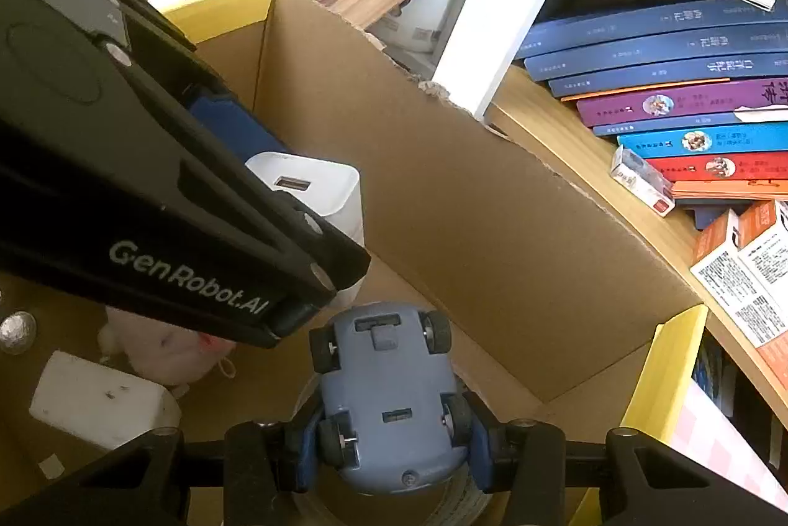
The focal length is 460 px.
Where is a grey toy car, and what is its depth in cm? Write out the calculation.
Position in the image: (395, 426)
Edges: (323, 403), (460, 392)
Size in pixels = √((460 - 323)² + (403 - 392)²) = 137 px
Actual size ≈ 3.7 cm
Distance from the camera = focal length · actual size / size in pixels = 460 · 3.7 / 137 = 12.4 cm
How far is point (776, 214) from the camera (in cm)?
22.0
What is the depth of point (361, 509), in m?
0.184
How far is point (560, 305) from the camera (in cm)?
19.0
